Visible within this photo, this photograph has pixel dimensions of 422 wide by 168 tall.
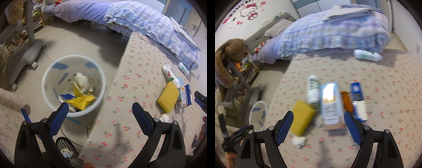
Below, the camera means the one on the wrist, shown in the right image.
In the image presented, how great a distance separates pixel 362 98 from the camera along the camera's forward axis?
15.0 cm

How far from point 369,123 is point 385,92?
0.108 meters

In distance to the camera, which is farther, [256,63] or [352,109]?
[256,63]

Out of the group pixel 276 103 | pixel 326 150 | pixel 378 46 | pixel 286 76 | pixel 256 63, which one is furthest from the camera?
pixel 256 63

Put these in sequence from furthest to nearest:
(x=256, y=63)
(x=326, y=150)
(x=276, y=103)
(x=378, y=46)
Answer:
1. (x=256, y=63)
2. (x=276, y=103)
3. (x=378, y=46)
4. (x=326, y=150)

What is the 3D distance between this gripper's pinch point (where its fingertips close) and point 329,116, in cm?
5.1

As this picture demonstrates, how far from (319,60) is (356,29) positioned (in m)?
0.214

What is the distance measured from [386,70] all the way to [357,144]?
269 millimetres

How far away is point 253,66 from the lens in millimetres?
1232

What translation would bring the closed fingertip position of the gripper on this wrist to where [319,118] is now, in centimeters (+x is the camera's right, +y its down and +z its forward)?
(0.1, 3.8, 7.6)

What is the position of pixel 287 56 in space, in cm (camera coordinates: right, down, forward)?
(-25.4, -27.2, 55.8)

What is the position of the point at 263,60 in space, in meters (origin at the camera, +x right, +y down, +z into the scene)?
(-0.912, -0.493, 1.012)

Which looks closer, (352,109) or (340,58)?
(352,109)

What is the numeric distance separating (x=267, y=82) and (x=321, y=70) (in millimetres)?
1054

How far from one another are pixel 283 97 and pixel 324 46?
0.274m

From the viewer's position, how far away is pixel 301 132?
0.187m

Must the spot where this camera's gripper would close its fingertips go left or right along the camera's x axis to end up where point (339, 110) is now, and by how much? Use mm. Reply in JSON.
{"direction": "right", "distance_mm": 44}

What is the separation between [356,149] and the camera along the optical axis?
0.463 ft

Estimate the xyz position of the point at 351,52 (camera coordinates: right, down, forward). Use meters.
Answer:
(0.144, -0.171, 0.304)

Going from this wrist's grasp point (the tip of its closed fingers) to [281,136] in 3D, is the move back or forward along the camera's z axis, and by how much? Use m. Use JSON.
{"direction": "back", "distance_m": 0.063}

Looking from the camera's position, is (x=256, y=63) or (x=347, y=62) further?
(x=256, y=63)

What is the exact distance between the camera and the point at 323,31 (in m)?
0.271

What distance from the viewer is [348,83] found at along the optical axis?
9.55 inches

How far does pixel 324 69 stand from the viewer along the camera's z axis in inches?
11.96

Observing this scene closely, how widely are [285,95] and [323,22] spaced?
36.2 cm

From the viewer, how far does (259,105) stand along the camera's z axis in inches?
14.67

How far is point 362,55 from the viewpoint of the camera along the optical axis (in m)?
0.249
